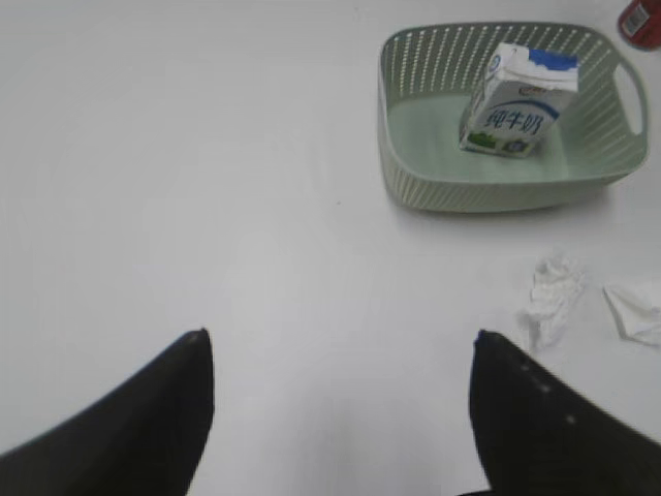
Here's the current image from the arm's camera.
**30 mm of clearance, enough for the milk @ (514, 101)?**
No.

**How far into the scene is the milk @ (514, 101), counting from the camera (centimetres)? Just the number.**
41.8

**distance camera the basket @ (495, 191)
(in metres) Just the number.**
0.404

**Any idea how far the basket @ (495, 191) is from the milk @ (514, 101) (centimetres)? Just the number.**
7.9

